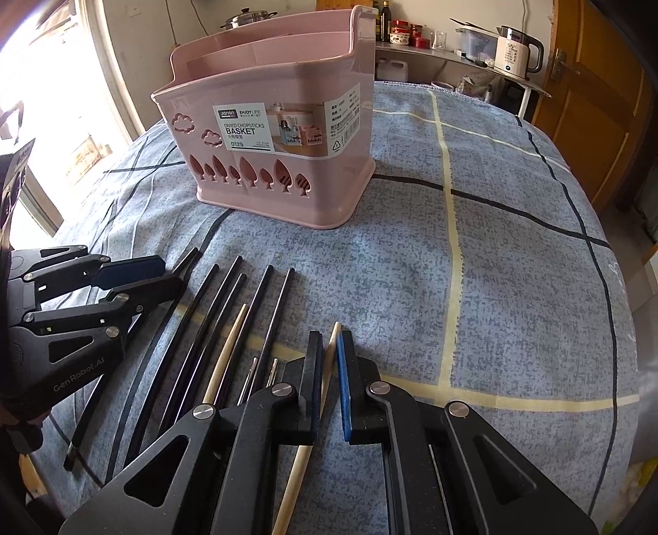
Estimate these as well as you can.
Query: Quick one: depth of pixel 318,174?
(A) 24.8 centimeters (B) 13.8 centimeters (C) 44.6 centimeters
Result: B
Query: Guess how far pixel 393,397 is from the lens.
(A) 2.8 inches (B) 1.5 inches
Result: A
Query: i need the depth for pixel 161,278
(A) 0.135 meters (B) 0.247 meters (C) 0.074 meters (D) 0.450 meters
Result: A
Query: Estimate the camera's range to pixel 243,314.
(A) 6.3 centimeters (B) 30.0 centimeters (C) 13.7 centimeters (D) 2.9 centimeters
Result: C
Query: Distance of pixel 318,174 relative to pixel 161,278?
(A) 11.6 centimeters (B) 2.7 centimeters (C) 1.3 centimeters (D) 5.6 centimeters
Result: A
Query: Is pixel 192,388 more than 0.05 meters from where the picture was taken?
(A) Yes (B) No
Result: A
